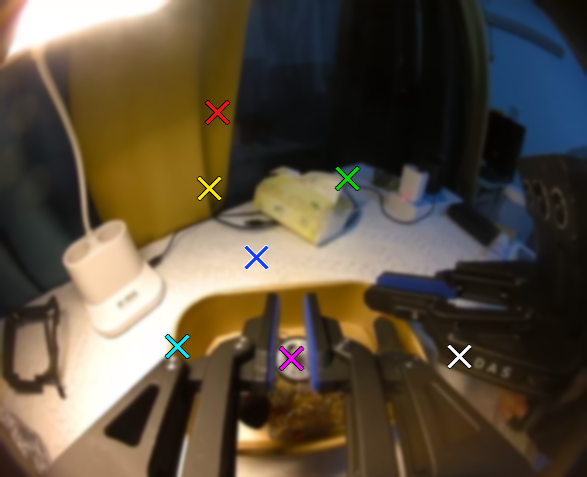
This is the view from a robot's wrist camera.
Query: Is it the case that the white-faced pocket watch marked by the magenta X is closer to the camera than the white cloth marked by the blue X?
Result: Yes
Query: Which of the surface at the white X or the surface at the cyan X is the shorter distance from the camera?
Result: The surface at the white X
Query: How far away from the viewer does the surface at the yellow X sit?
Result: 0.327m
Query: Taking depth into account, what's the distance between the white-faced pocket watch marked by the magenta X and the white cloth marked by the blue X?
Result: 0.146m
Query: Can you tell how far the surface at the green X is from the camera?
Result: 0.500m
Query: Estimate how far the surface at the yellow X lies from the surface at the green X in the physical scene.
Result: 0.317m
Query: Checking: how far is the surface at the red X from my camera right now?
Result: 0.251m
